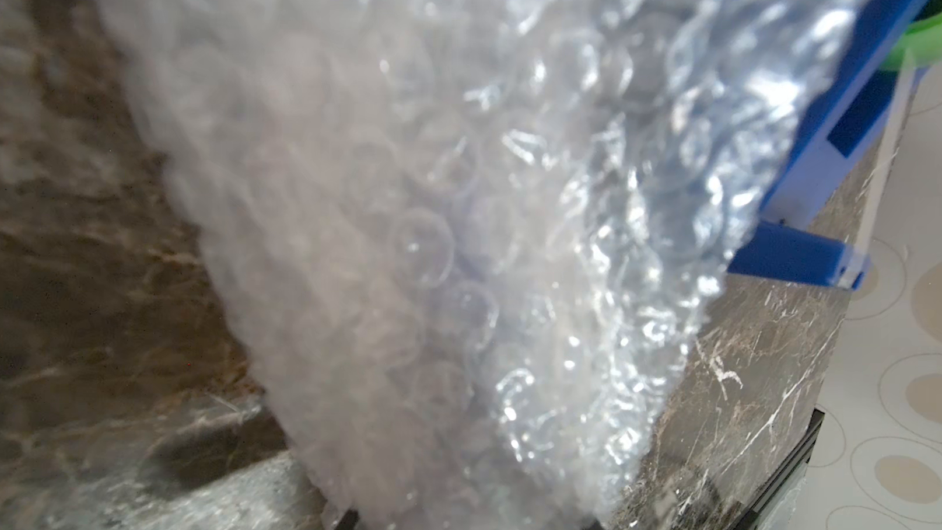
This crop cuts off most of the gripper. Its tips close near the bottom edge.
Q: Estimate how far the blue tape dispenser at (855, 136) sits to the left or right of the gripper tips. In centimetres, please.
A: 13.7 centimetres right.
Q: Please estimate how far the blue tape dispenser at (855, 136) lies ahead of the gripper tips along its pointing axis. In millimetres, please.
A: 85 millimetres.
